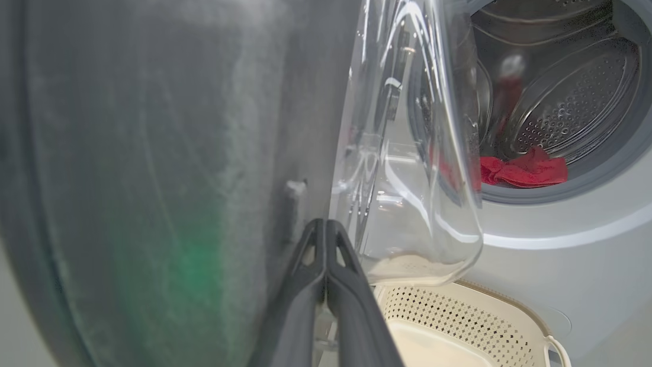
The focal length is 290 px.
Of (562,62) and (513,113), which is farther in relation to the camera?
(513,113)

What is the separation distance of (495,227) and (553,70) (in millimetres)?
258

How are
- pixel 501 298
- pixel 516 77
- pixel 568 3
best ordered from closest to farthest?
pixel 568 3 → pixel 516 77 → pixel 501 298

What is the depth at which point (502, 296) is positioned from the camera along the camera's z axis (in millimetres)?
523

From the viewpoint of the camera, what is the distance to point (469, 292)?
1.814 ft

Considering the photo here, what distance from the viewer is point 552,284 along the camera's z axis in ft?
1.609

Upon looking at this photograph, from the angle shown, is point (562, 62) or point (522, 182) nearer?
point (562, 62)

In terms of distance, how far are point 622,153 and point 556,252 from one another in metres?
0.177

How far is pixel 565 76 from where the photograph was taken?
1.329 ft

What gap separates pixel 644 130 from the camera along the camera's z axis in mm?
360

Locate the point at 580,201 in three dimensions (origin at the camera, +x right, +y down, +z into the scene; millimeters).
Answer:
(390, 28, 426)

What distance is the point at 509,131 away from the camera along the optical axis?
47.8cm

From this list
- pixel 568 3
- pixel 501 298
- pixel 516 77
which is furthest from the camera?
pixel 501 298

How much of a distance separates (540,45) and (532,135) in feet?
0.439

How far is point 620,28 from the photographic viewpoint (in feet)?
1.119

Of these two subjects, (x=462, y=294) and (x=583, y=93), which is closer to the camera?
(x=583, y=93)

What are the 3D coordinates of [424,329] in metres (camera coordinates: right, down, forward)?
(0.200, 0.296, 0.564)

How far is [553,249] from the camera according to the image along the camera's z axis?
1.518 feet

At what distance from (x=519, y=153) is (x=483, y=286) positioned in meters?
0.269

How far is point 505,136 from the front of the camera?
1.584 ft

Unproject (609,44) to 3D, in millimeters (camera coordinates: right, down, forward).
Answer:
(364, -180, 358)

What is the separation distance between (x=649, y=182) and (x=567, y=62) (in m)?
0.201

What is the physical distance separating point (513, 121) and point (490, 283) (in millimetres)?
308
